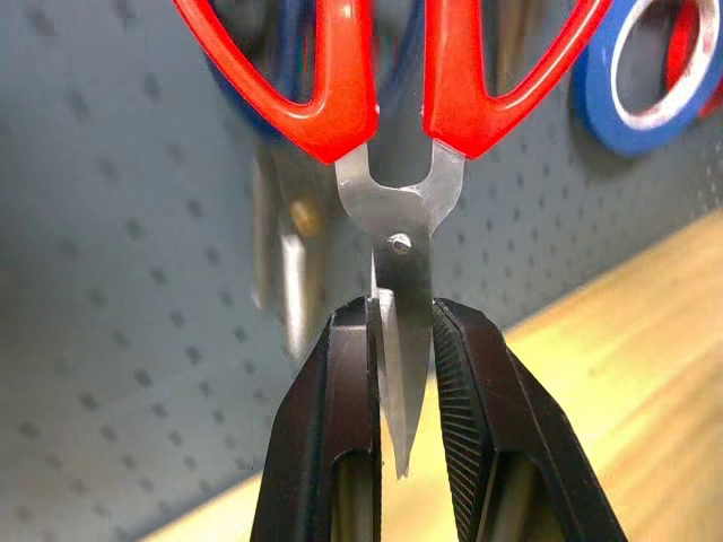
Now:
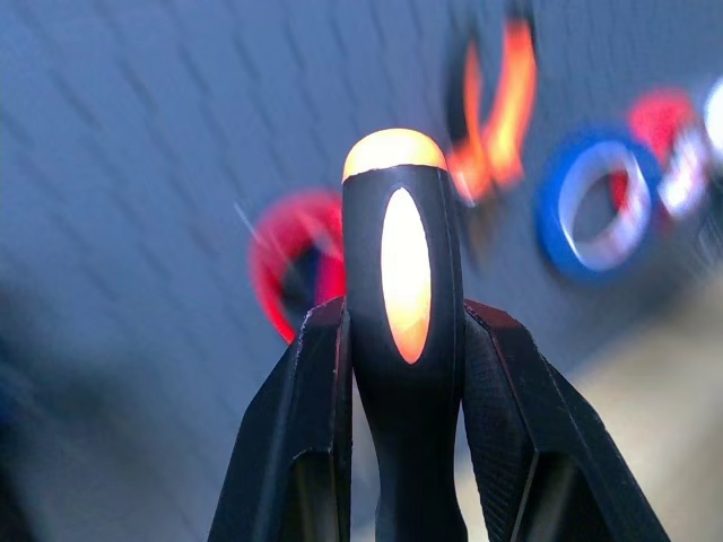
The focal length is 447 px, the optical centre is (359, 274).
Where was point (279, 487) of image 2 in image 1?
on the gripper
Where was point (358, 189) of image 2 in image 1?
moved
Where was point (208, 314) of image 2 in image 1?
[91, 66]
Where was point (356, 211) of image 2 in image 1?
moved
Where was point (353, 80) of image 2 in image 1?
out of view
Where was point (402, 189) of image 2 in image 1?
moved
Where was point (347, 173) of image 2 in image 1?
moved
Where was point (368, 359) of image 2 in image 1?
on the gripper
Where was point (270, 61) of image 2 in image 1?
out of view
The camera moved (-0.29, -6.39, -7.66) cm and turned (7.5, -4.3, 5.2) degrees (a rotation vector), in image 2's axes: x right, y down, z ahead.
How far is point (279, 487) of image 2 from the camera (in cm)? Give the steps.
Match in image 1: it moves with the camera, so can't triangulate
Depth ≈ 5.6 cm
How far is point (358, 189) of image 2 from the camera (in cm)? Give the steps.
Match in image 1: it moved, so can't triangulate
Depth ≈ 9.1 cm
